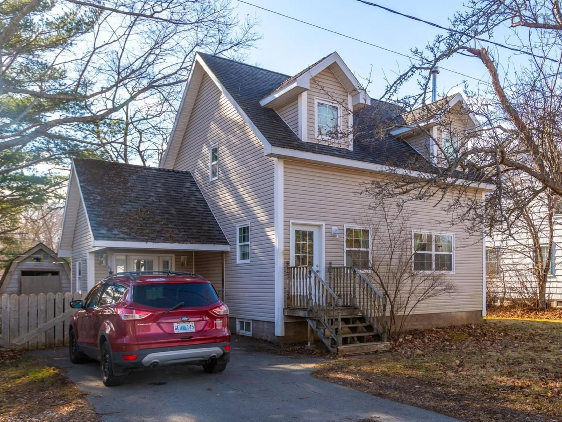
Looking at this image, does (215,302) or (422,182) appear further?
(422,182)

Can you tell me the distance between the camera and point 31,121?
18.6 meters

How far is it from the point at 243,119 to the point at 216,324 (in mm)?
7318

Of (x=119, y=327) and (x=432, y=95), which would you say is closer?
(x=119, y=327)

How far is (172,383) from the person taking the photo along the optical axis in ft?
26.4

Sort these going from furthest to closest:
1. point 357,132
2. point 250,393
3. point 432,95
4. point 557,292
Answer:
point 557,292
point 432,95
point 357,132
point 250,393

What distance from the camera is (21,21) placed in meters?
17.3

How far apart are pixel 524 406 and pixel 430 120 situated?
29.2 ft

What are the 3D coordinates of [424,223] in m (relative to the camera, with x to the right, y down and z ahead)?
(4.40, 0.38, 15.47)

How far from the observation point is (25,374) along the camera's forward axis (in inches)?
345

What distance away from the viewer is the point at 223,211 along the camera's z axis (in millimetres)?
15083

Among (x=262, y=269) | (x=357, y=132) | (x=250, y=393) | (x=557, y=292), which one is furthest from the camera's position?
(x=557, y=292)

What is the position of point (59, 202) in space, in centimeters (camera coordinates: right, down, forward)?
(-1141, -42, 2559)

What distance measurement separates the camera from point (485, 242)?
19.4m

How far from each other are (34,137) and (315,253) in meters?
10.3

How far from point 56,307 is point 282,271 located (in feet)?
18.5

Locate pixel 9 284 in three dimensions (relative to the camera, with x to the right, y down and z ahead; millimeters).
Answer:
(-11120, 3011, 20325)

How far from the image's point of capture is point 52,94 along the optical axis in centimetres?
1719

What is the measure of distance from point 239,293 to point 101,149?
12565 mm

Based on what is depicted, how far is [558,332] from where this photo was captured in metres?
14.6

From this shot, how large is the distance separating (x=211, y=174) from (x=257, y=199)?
313cm

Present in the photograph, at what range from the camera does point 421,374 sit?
28.6 ft

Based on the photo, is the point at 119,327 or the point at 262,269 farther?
the point at 262,269
